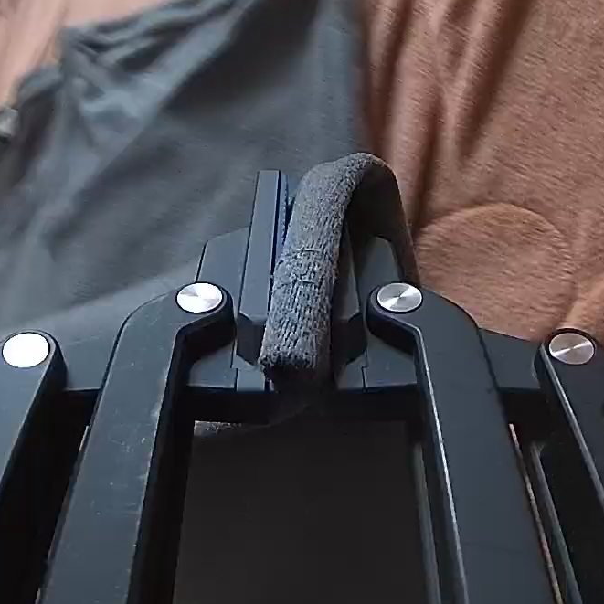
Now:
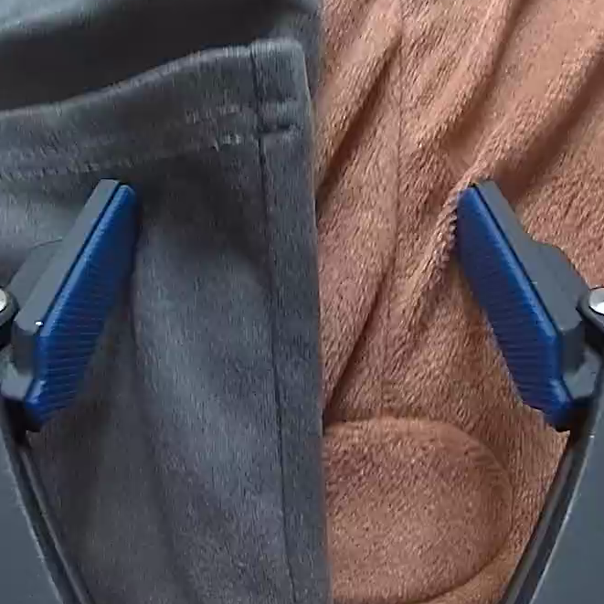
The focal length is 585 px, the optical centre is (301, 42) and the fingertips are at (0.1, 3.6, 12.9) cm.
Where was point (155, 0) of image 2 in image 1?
[259, 14]
